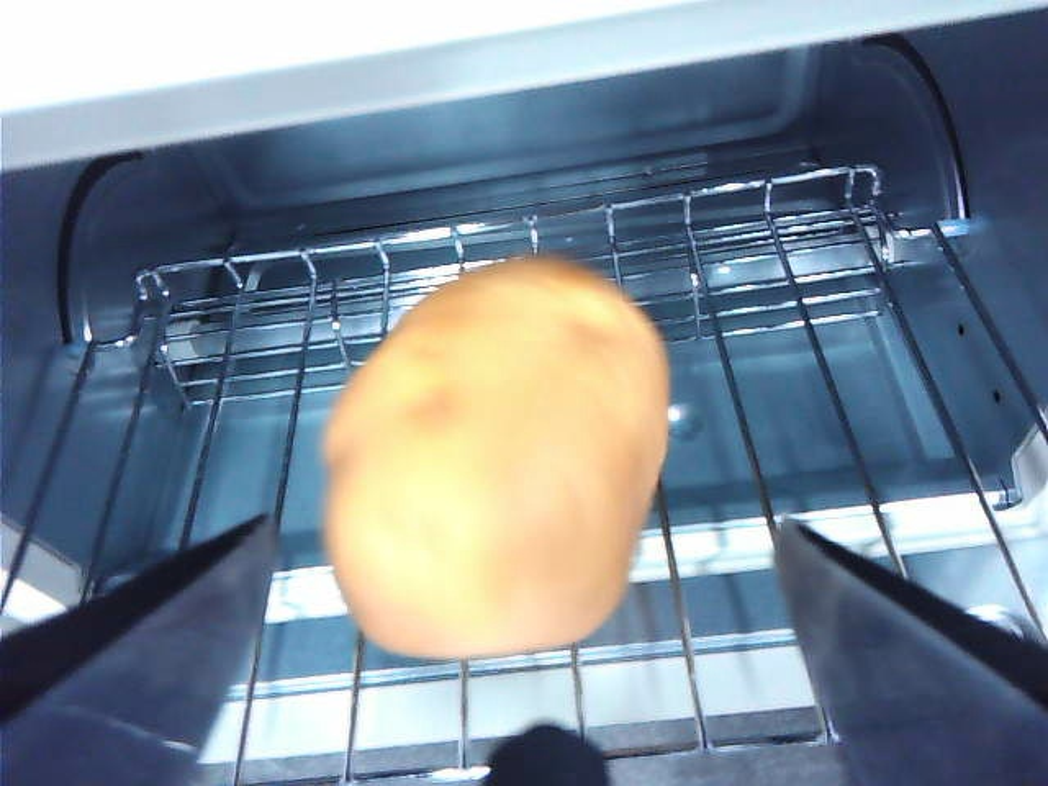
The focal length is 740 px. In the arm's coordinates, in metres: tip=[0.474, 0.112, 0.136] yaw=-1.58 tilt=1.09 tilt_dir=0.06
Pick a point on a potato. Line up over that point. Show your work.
Potato: pixel (496, 441)
Spot straight below the gripper: (536, 533)
Error right in the image ~ -0.004 m
Error up in the image ~ 0.006 m
Image right, in the arm's axes = (cos(yaw), sin(yaw)) = (cos(-1.58), sin(-1.58)) = (-0.009, -1.000)
Image up, in the arm's axes = (-sin(yaw), cos(yaw)) = (1.000, -0.009)
Move = error right * image right + error up * image up = -0.004 * (-0.009, -1.000) + 0.006 * (1.000, -0.009) = (0.006, 0.004) m
Goal = tip + move = (0.474, 0.112) + (0.006, 0.004) = (0.480, 0.116) m
Distance to move = sqrt(0.006**2 + 0.004**2) = 0.007 m
Already lined up (within 0.02 m)? 0.007 < 0.02, so yes
